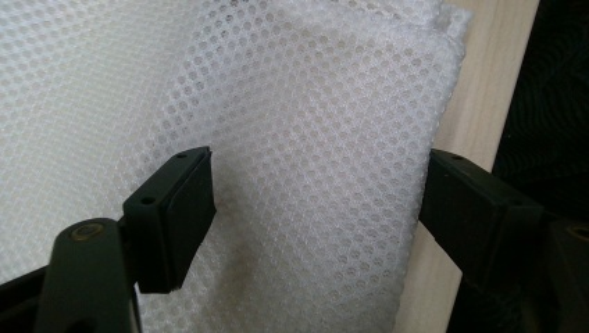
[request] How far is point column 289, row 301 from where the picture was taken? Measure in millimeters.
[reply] 99 millimeters from the camera.
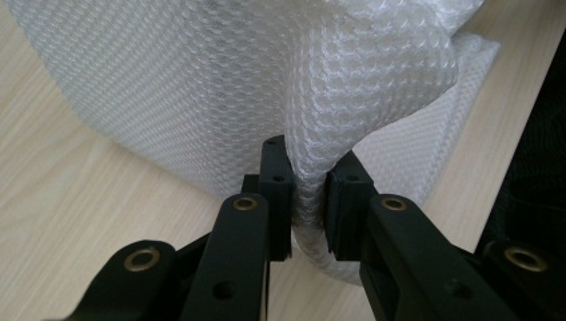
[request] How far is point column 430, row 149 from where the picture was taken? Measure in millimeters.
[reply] 167 millimeters from the camera.
